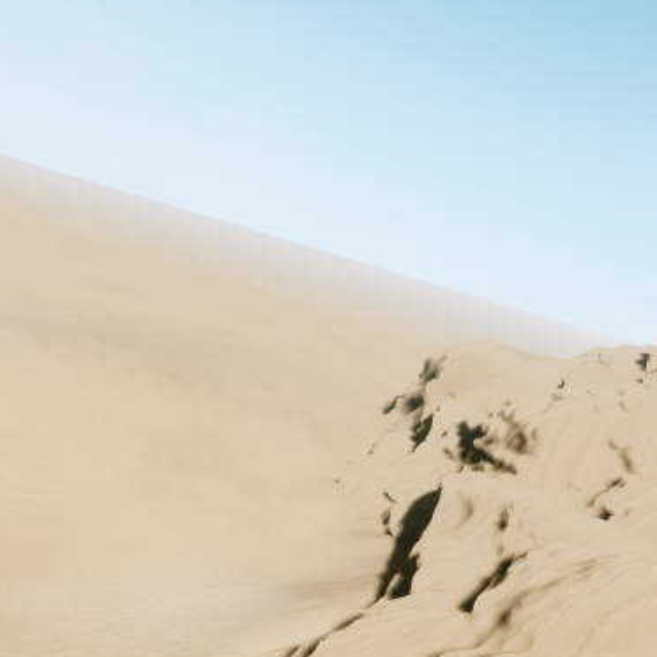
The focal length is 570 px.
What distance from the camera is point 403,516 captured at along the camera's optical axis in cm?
4566

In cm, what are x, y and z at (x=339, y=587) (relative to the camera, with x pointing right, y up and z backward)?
(105, -1617, -3602)

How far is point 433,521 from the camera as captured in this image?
3771cm

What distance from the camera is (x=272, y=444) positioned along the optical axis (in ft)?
180

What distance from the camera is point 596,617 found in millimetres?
20527

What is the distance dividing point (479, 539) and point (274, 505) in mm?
17899

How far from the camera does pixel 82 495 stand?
37580 millimetres

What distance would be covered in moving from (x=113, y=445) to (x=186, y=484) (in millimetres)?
5636

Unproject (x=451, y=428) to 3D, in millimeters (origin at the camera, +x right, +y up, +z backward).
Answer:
(12523, -10000, -55078)

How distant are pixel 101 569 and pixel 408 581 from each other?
17.0 meters

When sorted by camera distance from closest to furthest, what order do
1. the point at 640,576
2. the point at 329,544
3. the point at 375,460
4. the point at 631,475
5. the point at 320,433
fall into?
1. the point at 640,576
2. the point at 631,475
3. the point at 329,544
4. the point at 375,460
5. the point at 320,433

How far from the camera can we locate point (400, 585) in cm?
3293

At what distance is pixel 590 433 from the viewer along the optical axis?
3909 cm

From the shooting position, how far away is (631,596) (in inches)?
831

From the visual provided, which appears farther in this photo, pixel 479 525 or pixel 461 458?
pixel 461 458

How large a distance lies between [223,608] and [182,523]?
293 inches

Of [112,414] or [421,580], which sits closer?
[421,580]

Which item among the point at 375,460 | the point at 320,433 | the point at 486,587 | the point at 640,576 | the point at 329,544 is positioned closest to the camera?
the point at 640,576

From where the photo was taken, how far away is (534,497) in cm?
3635

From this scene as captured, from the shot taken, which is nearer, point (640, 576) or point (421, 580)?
point (640, 576)

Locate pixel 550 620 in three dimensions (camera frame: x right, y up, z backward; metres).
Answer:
(8.72, -11.42, -21.19)

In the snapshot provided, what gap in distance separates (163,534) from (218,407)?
63.1 feet

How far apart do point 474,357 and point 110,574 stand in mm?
48532
